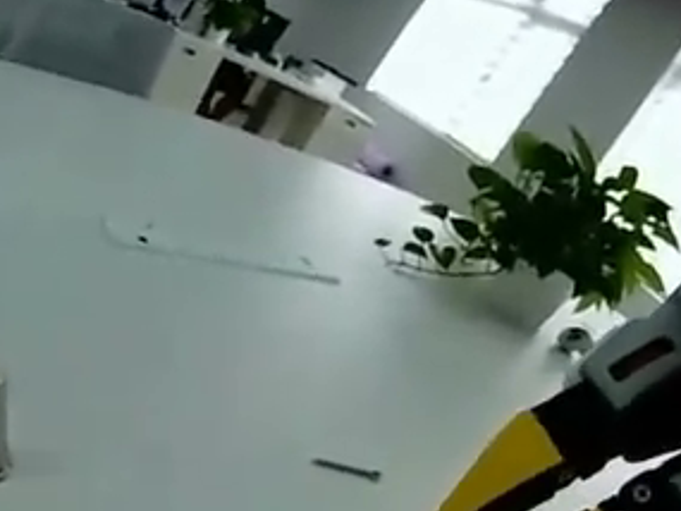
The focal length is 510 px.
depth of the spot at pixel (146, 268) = 43.8 centimetres.
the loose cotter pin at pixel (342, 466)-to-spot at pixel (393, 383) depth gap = 14.1 centimetres.
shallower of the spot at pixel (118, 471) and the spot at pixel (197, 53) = The spot at pixel (118, 471).
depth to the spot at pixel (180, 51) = 260.1 centimetres.
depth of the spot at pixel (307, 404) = 38.0 centimetres.
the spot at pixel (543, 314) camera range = 86.2 centimetres.
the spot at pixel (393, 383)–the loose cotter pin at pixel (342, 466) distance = 15.2 centimetres.
